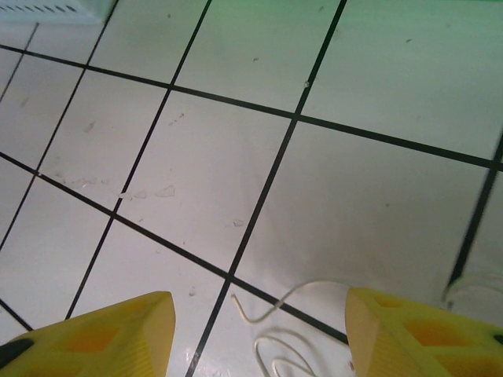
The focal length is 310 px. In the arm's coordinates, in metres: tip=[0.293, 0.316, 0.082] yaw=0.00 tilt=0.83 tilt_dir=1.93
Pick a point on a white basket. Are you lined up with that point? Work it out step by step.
White basket: pixel (55, 15)
Where the gripper would land if lowered vertically: (308, 297)
Gap right in the image ≈ -0.205 m
Gap up in the image ≈ 0.240 m
Image right, in the arm's axes = (cos(yaw), sin(yaw)) = (cos(0.00), sin(0.00)) = (1.000, 0.000)
Image up, in the arm's axes = (-sin(yaw), cos(yaw)) = (0.000, 1.000)
Move = gap right · image right + gap up · image up = -0.205 · (1.000, 0.000) + 0.240 · (0.000, 1.000) = (-0.205, 0.240) m
Goal = tip + move = (0.293, 0.316) + (-0.205, 0.240) = (0.088, 0.556) m
Length of the move = √((-0.205)² + 0.240²) = 0.316 m
Lined up (within 0.02 m)? 0.316 ≥ 0.02, so no
